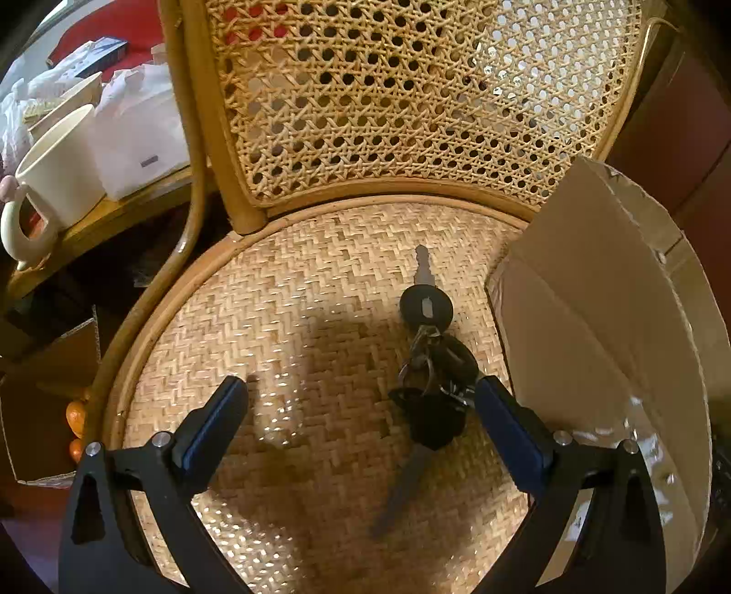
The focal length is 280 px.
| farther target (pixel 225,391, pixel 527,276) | pixel 527,276 |
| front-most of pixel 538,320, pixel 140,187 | pixel 538,320 |
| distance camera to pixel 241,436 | 0.111 metres |
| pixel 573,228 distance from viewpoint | 0.095 metres |
